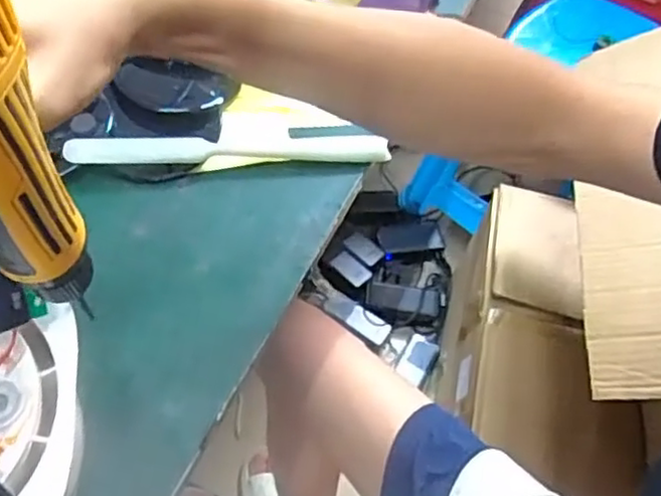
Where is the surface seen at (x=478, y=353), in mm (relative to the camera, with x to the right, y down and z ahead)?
(205, 148, 1018)

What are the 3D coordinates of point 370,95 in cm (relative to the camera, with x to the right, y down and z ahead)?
(1.8, -7.5, 32.8)

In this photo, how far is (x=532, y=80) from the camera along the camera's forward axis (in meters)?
0.344

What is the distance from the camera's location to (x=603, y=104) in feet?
1.138

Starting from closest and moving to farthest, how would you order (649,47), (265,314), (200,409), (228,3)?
(228,3) → (200,409) → (265,314) → (649,47)

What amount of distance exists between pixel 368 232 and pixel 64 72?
3.832 ft

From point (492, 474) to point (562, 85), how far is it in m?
0.371

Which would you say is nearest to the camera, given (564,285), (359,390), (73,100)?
(73,100)

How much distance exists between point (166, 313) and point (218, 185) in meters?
0.105

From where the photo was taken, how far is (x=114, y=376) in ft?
1.251

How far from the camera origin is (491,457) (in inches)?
24.23

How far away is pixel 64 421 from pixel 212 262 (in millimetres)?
183

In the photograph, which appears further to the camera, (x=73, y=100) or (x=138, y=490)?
(x=138, y=490)

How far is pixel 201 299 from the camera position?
1.405 ft

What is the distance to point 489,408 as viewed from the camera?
1033 millimetres

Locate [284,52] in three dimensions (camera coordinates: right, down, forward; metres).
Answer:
(-0.021, -0.088, 0.294)

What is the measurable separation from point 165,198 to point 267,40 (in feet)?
0.663

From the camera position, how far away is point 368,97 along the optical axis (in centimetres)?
32.9

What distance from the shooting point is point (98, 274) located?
1.384ft

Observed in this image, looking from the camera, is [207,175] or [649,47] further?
[649,47]

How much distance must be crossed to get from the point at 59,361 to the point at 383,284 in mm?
1042

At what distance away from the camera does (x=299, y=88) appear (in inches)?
12.57

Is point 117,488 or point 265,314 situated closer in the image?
point 117,488
